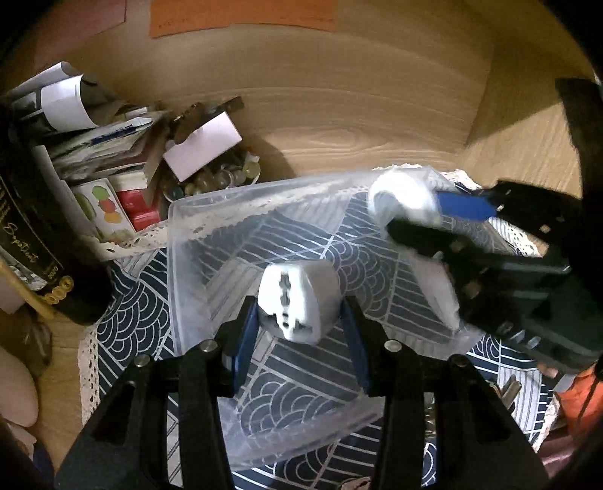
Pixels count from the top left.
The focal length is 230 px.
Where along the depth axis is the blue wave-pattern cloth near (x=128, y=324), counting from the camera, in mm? ~144 millimetres
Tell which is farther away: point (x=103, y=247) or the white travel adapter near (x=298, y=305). Point (x=103, y=247)
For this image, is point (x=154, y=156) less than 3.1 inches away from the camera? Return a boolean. False
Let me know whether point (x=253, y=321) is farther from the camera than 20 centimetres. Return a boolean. False
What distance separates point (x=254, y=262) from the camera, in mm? ~206 millimetres
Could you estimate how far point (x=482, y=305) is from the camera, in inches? ~2.5 inches
